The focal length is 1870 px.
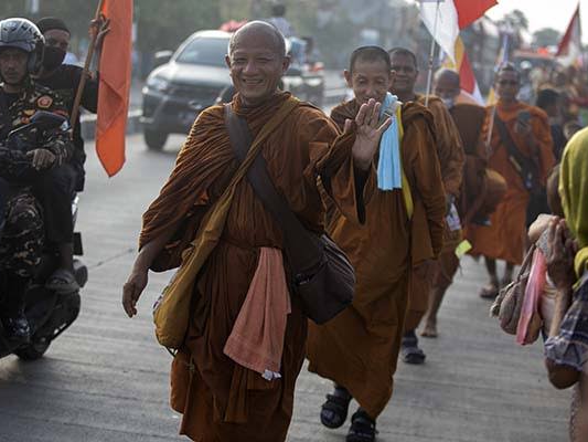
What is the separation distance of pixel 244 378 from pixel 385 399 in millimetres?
2112

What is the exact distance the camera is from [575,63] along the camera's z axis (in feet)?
95.0

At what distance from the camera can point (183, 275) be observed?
671cm

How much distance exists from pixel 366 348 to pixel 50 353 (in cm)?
225

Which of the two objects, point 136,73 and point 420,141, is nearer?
point 420,141

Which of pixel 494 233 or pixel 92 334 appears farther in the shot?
pixel 494 233

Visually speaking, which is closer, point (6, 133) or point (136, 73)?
point (6, 133)

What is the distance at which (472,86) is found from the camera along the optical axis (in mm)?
15873

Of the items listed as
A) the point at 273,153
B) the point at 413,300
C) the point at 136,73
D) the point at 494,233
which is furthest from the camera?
the point at 136,73

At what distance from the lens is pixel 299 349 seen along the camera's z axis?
7.06 m

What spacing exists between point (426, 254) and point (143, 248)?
2.40 m

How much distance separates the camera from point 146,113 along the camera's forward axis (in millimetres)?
29420

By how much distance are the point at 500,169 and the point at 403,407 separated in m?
6.41

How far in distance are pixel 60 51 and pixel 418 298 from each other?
2.45m

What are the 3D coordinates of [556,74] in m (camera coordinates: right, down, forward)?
(4.13, -2.30, 29.41)

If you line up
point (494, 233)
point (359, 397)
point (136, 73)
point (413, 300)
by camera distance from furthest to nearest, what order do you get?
point (136, 73), point (494, 233), point (413, 300), point (359, 397)

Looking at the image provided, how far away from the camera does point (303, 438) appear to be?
8646mm

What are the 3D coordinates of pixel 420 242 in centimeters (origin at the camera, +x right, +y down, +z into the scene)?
(61, 10, 898)

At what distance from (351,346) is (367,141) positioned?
2.70 meters

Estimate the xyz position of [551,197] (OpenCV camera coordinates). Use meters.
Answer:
(0.77, -0.07, 5.60)

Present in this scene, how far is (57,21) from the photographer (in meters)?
11.2

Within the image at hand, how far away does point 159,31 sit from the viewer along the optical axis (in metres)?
55.1

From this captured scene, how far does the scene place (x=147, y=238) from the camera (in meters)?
6.81
